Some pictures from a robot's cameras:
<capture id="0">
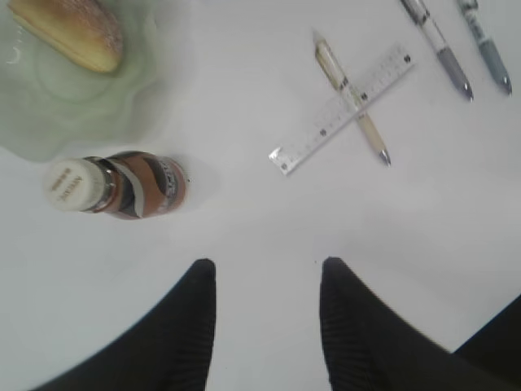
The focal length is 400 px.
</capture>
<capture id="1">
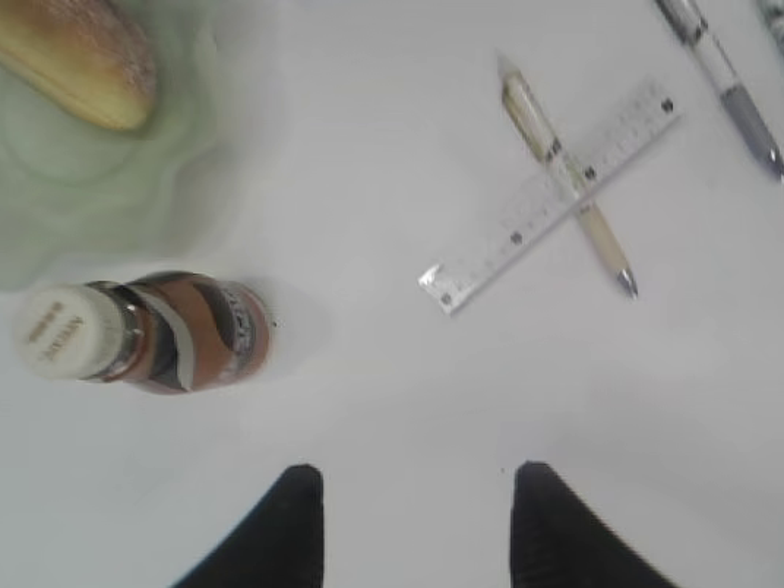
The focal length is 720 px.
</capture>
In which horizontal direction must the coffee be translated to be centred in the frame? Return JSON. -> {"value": "right"}
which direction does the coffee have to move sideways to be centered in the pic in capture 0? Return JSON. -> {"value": "right"}
